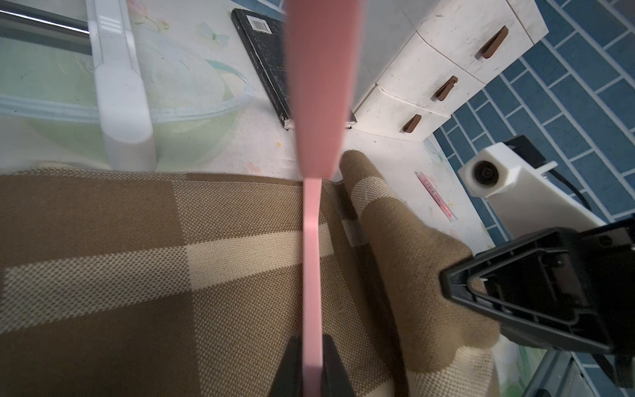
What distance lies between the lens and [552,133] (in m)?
0.495

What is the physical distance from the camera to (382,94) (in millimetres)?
370

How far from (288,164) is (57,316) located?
9.12 inches

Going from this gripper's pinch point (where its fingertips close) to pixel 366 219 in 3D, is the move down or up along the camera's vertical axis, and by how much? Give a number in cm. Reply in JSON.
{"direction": "up", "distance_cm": 4.4}

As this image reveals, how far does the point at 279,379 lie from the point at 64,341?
0.127 m

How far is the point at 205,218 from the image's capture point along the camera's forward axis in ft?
0.561

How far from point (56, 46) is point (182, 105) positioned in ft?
0.331

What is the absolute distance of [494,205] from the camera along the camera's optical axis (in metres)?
0.172

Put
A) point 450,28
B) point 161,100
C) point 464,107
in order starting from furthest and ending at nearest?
point 464,107 → point 450,28 → point 161,100

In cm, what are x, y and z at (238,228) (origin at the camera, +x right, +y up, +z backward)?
(-5.8, -1.2, -17.8)

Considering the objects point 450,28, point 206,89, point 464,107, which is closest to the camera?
point 206,89

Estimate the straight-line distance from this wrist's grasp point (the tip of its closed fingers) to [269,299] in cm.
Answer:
7.5

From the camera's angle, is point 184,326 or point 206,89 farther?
point 206,89

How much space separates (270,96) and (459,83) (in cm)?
35.7

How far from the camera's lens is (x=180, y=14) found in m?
0.306

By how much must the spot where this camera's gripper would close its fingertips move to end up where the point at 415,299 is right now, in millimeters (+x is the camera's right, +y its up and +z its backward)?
(72, -6, -57)

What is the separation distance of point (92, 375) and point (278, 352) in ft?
0.323

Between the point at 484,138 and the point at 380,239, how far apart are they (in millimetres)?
615

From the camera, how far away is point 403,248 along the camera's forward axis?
167mm

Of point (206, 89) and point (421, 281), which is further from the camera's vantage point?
point (206, 89)

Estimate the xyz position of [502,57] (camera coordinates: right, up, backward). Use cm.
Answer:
(33.5, 25.4, -38.7)

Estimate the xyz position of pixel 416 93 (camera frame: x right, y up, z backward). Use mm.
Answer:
(192, 201, -401)

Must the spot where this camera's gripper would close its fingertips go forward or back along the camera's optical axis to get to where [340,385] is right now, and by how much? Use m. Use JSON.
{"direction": "back", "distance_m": 0.030}

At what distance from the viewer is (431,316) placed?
140 mm

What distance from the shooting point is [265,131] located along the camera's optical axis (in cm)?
29.3

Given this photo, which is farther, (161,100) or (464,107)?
(464,107)

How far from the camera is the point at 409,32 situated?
31.3cm
